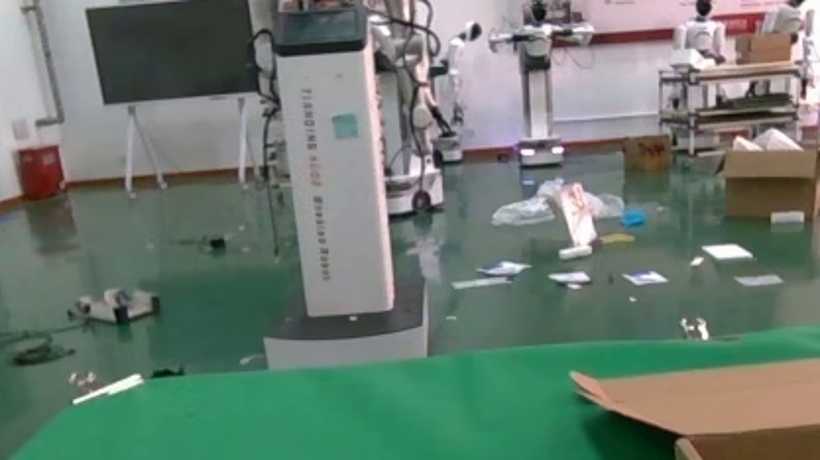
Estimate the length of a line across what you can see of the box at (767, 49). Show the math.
Physical size ~ 40.5 cm
Edges: (736, 49), (791, 49)
Apparent size = 791 - 736 = 55 px
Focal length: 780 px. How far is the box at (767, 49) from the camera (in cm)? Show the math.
Distance = focal length * physical size / apparent size = 780 * 40.5 / 55 = 574.4 cm
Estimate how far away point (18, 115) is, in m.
6.353
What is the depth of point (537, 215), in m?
4.625
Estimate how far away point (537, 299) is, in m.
3.319
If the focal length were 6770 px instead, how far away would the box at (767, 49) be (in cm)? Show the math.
Distance = focal length * physical size / apparent size = 6770 * 40.5 / 55 = 4985.2 cm
